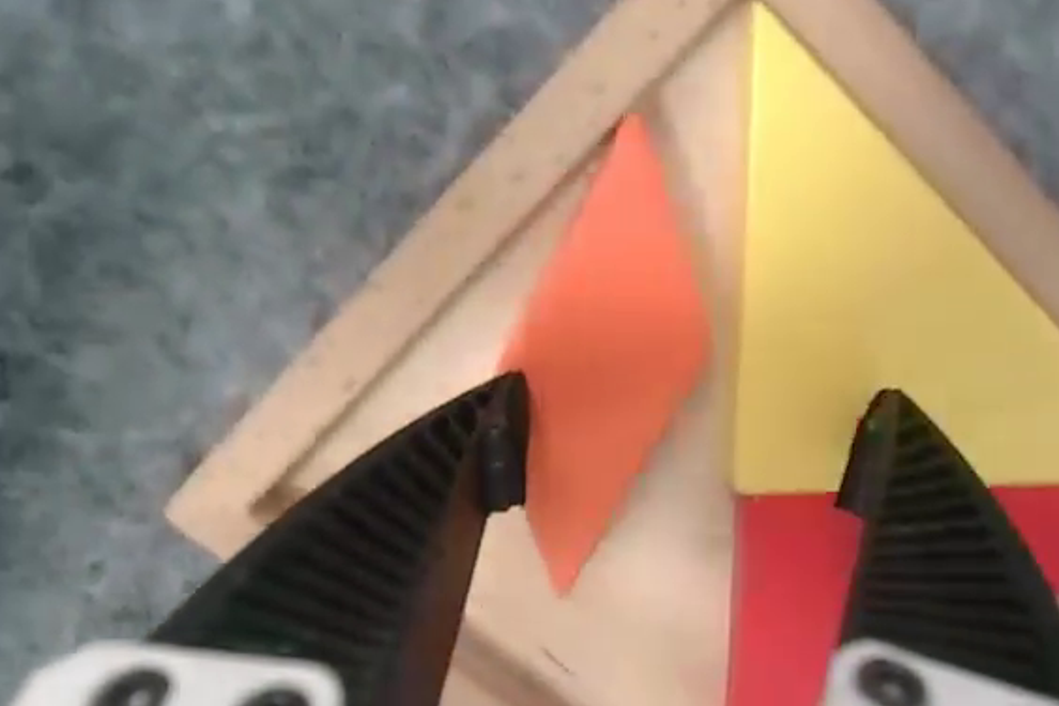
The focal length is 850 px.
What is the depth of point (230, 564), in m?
0.09
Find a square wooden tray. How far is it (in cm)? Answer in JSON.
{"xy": [575, 96], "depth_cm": 11.3}
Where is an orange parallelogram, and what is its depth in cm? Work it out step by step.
Pixel: (603, 338)
Endpoints: (524, 315), (683, 397)
Span in pixels = sqrt((683 - 524)**2 + (397 - 315)**2) = 179 px
Actual span ~ 2.7 cm
Distance from the camera = focal length * actual span / span in pixels = 850 * 2.7 / 179 = 12.8 cm
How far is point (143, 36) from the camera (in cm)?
12.2
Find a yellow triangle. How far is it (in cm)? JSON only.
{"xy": [875, 263], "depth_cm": 11.9}
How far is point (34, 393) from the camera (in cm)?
13.3
